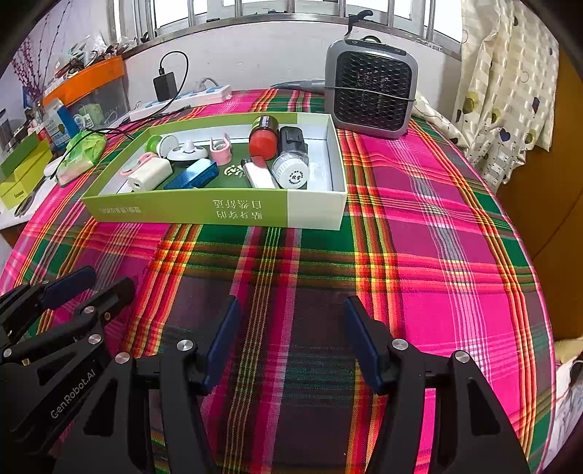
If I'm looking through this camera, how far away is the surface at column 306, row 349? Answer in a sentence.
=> The distance from the camera to the surface at column 306, row 349 comes out to 11 centimetres.
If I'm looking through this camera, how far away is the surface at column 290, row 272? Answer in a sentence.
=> The distance from the camera to the surface at column 290, row 272 comes out to 14 centimetres.
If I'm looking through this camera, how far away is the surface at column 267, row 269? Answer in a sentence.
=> The distance from the camera to the surface at column 267, row 269 comes out to 14 centimetres.
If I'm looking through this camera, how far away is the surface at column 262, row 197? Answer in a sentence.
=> The distance from the camera to the surface at column 262, row 197 comes out to 14 centimetres.
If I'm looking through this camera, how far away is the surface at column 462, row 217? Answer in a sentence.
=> The distance from the camera to the surface at column 462, row 217 comes out to 17 centimetres.
